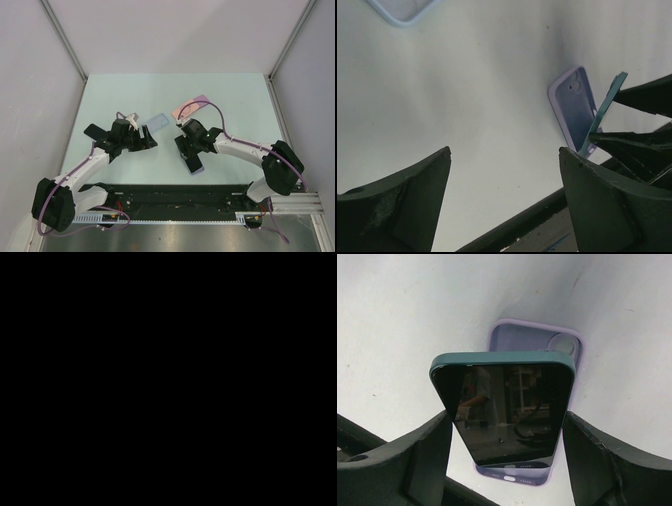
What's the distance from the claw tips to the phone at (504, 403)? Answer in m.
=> 0.02
